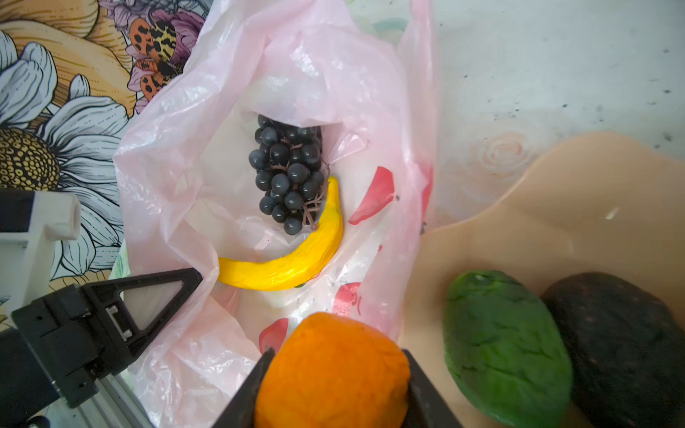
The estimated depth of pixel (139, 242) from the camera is 207 mm.
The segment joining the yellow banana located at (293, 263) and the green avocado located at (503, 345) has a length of 167 mm.
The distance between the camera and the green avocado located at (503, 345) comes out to 110 mm.
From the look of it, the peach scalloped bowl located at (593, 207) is 133 mm from the camera.
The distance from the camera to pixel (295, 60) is 171 mm.
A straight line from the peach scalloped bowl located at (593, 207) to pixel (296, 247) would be 227 mm long.
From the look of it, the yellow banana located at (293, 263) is 228 mm from the camera.
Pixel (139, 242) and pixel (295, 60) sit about 191 mm from each other.
